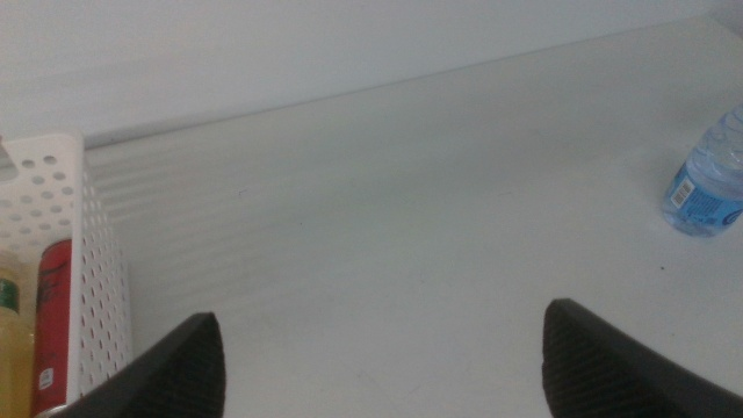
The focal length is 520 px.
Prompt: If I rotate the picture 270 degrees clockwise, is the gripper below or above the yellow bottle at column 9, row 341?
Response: Above

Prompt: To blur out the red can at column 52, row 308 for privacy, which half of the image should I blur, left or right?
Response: Left

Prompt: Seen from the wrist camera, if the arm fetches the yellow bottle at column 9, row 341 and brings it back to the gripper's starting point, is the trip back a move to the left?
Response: No

